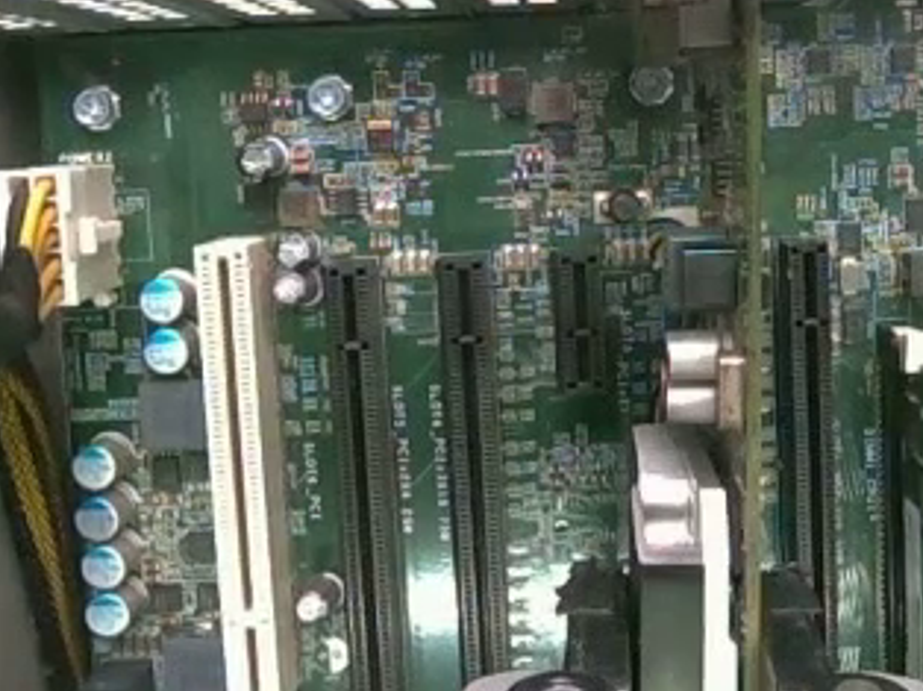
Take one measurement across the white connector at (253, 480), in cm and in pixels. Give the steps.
Physical span: about 1.3 cm
Edge pixels: (211, 483), (284, 478)
Span in the image = sqrt((284 - 211)^2 + (483 - 478)^2) = 73 px
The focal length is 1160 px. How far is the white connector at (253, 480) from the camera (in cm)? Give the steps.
Distance = focal length * physical span / span in the image = 1160 * 1.3 / 73 = 20.7 cm
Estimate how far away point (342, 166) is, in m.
0.212
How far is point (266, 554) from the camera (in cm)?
20.3
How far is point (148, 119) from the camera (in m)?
0.210
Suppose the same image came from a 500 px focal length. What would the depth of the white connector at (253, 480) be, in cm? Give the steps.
Distance = focal length * physical span / span in the image = 500 * 1.3 / 73 = 8.9 cm
